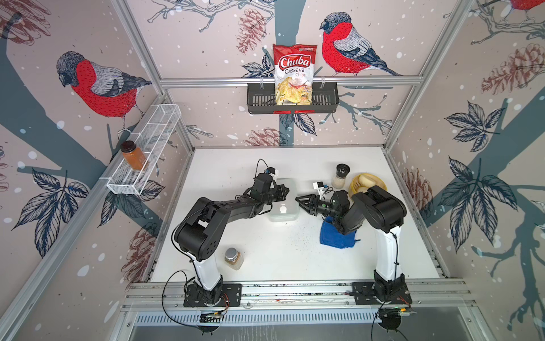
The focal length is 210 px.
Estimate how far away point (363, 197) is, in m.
0.623
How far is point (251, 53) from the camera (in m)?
0.886
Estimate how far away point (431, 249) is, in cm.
89.5
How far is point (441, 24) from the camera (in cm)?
79.4
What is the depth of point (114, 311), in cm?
70.0
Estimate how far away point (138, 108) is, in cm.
84.1
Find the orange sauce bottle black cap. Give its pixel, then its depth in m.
(133, 156), 0.673 m
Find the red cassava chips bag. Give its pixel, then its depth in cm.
(293, 64), 86.5 cm
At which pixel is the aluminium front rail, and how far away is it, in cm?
(169, 294), 76.1 cm
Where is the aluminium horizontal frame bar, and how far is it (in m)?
(164, 82), 0.942 m
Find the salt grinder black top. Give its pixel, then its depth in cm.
(343, 170), 97.7 cm
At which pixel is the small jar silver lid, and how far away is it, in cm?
(231, 254), 74.0 cm
